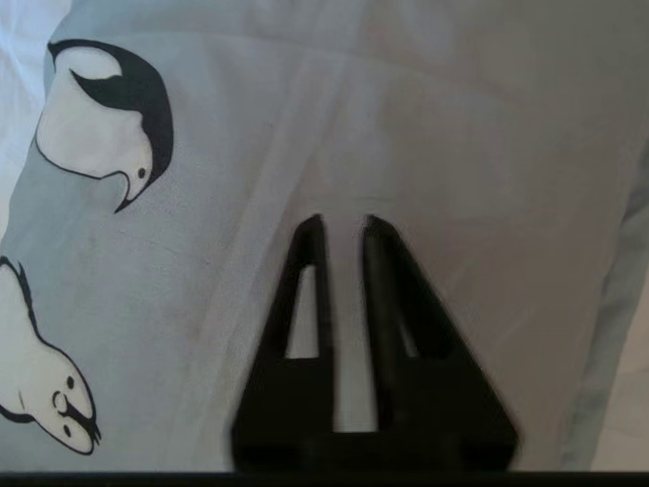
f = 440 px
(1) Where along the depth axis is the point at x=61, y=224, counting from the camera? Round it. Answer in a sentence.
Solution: It's about 18 cm away.
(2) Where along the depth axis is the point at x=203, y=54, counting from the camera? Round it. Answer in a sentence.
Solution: It's about 16 cm away.
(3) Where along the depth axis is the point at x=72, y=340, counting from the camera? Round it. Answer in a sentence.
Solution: It's about 17 cm away.
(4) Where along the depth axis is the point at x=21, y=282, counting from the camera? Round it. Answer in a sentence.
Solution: It's about 19 cm away.
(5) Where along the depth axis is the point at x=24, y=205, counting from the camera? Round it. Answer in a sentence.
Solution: It's about 20 cm away.
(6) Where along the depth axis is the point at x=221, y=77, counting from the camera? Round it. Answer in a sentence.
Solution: It's about 16 cm away.
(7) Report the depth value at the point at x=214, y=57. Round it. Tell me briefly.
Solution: 16 cm or so.
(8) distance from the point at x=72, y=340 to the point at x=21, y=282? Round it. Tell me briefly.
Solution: Estimated: 4 cm.
